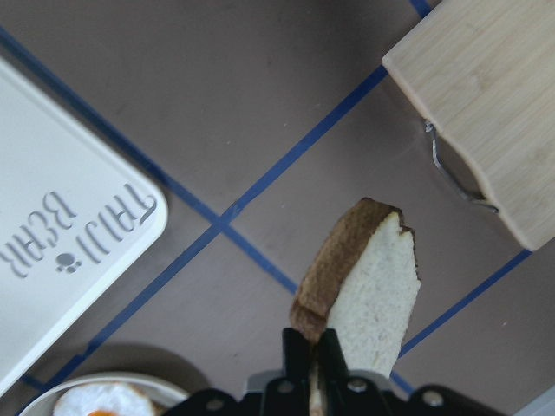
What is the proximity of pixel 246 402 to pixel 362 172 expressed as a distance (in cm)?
26.1

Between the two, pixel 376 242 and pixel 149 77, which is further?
pixel 149 77

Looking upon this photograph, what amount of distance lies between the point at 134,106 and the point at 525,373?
49.9 cm

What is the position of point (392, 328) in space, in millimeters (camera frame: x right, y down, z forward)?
(60, 64, 215)

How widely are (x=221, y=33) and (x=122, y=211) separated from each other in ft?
0.526

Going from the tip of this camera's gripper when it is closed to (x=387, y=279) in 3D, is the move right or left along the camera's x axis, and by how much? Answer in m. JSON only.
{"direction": "right", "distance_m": 0.040}

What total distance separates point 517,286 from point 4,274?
0.481 m

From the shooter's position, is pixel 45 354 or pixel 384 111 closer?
pixel 384 111

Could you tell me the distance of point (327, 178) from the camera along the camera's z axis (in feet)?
1.131

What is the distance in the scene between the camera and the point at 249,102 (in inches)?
12.37

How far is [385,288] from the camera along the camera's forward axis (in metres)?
0.194

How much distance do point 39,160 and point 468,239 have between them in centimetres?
37.8

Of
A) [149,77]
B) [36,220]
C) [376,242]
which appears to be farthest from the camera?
[36,220]

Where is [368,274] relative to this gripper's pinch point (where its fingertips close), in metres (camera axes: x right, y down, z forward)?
(0.027, -0.029, 0.016)

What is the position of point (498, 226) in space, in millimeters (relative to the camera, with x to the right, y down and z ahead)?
(208, 18, 382)

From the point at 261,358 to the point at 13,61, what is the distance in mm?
331

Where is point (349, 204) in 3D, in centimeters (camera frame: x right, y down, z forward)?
(6.1, -0.3, 35.6)

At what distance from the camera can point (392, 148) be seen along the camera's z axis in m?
0.342

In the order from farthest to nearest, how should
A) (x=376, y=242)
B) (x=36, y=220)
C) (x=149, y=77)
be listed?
(x=36, y=220)
(x=149, y=77)
(x=376, y=242)

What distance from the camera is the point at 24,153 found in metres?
0.306

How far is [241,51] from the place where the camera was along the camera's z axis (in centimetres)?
30.0

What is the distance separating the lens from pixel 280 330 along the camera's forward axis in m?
0.396

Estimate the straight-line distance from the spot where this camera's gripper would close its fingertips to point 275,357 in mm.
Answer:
265

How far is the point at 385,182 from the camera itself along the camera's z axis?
35.2 cm

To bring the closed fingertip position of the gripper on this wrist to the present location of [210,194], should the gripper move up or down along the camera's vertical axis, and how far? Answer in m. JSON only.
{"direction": "up", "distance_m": 0.069}

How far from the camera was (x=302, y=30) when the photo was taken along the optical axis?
11.81 inches

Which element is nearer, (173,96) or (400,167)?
(173,96)
